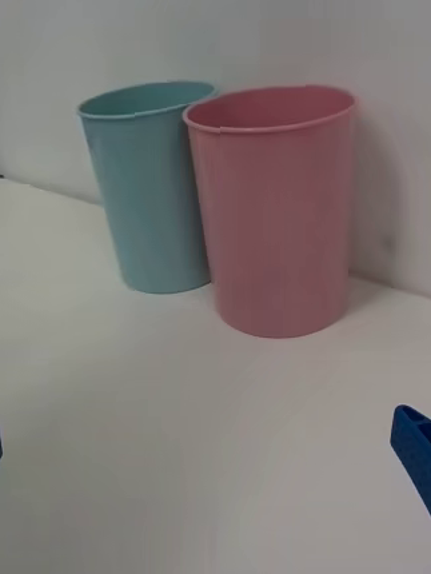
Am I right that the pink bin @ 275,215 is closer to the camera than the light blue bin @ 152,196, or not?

Yes.

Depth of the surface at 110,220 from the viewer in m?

0.638 m.

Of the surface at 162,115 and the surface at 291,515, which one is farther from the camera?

The surface at 162,115.

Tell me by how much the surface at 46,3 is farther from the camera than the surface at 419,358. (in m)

0.272 m.

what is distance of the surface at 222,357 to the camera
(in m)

0.537 m.

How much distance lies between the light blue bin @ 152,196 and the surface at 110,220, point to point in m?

0.087 m.

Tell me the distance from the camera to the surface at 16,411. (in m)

0.497 m.

